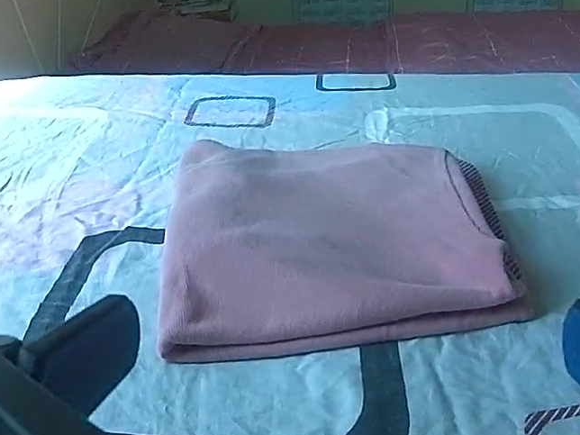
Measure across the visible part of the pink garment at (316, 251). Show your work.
Real size ≈ 26.6 cm
Endpoints: (164, 251), (506, 251)
Size in pixels = 506 − 164 = 342 px
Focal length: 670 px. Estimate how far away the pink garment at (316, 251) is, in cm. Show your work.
Depth = focal length × real size ÷ size in pixels = 670 × 26.6 ÷ 342 = 52.1 cm
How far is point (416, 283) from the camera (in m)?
0.48
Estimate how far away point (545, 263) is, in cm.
51.4
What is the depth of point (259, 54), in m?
2.12
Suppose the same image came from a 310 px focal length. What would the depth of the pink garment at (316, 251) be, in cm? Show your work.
Depth = focal length × real size ÷ size in pixels = 310 × 26.6 ÷ 342 = 24.1 cm
